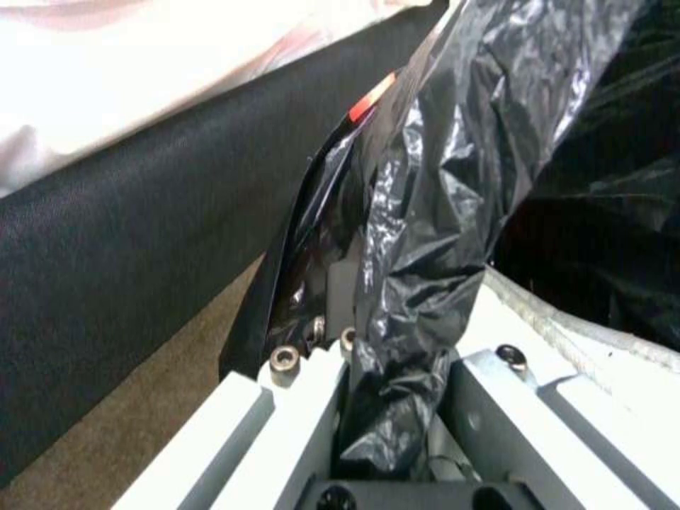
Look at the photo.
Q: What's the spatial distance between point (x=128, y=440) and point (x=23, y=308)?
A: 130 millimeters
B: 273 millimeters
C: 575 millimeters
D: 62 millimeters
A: B
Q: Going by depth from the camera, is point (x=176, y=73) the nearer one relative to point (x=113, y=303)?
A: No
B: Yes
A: B
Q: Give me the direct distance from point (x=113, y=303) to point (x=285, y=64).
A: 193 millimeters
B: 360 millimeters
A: A
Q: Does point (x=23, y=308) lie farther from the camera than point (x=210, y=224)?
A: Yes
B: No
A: B
